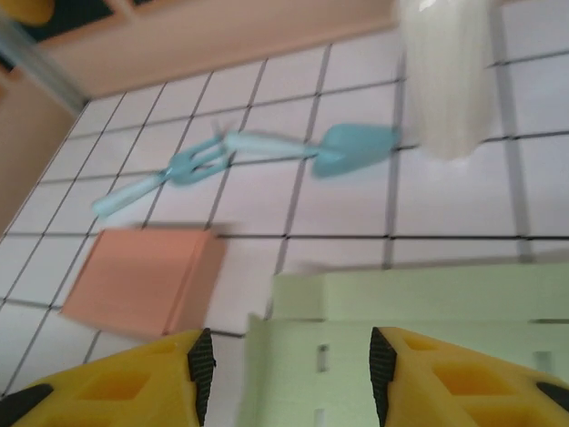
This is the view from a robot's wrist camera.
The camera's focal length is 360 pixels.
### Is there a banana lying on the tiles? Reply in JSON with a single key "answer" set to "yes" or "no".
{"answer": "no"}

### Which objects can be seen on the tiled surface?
A blue-green fork, a blue-green shovel-like tool, a salmon-coloured block, a pale green slotted piece and a white upright object.

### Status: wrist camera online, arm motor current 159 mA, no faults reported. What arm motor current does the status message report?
159 mA

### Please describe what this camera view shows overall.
A white tiled surface with dark grout lines holds a few objects, including two blue-green tools, a salmon-coloured block and a pale green slotted piece. A blurry white upright object stands toward the back, and yellow and black gripper fingers show at the bottom.

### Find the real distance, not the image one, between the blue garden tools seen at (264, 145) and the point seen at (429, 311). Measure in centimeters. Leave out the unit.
24.3

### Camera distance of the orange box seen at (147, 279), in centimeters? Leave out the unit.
34.0

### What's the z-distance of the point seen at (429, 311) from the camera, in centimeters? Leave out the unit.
27.0

